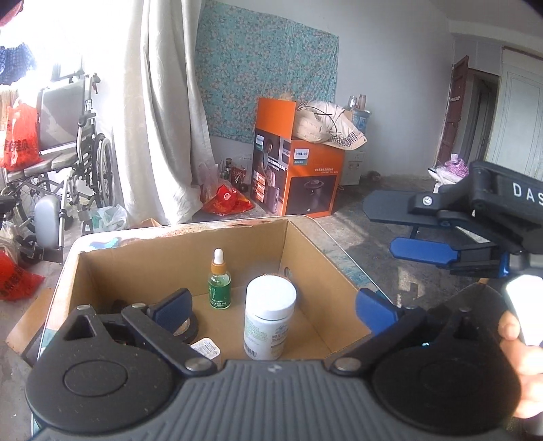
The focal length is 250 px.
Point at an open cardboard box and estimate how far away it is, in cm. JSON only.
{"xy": [143, 261], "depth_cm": 31.2}
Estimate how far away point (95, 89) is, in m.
1.172
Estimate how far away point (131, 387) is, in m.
0.045
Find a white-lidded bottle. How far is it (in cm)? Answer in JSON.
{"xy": [270, 315], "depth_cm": 24.5}
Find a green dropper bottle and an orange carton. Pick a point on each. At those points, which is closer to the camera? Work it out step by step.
Green dropper bottle: at (220, 285), depth ≈ 34.1 cm
Orange carton: at (299, 183), depth ≈ 151.3 cm
Compare the depths: 34.1 < 151.3
Closer to the camera: green dropper bottle
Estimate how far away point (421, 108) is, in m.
2.593
